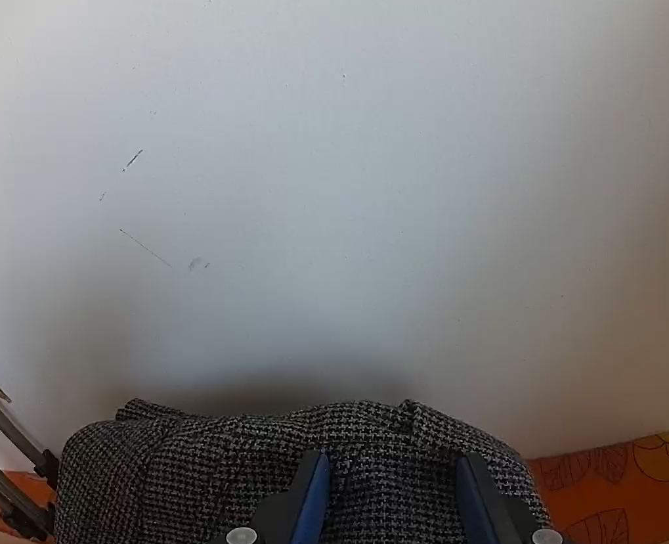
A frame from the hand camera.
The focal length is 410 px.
Q1. What's nearer the camera in this picture, the spot at x=579, y=504 or the point seen at x=383, y=163?
A1. The point seen at x=383, y=163.

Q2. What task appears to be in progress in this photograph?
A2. The gripper appears to be handling or reaching for a piece of fabric.

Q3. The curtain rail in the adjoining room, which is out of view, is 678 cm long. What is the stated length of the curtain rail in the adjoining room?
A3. 678 cm

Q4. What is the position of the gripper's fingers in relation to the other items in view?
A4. The gripper's fingers are next to the dark checked fabric, in front of it from the camera's viewpoint.

Q5. Under 10 centimeters from the camera, the point seen at x=632, y=492?
A5. No.

Q6. Where along the depth axis is the spot at x=69, y=458, counting from the camera? Report lengths in cm.
A6. 14.0 centimeters.

Q7. Please report the distance between the lens and the spot at x=215, y=527. Report lengths in cm.
A7. 11.7 centimeters.

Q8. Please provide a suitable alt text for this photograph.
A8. A gripper's two fingers at a black-and-white woven fabric item, with a scuffed white wall behind and orange patterned cloth at the lower edges.

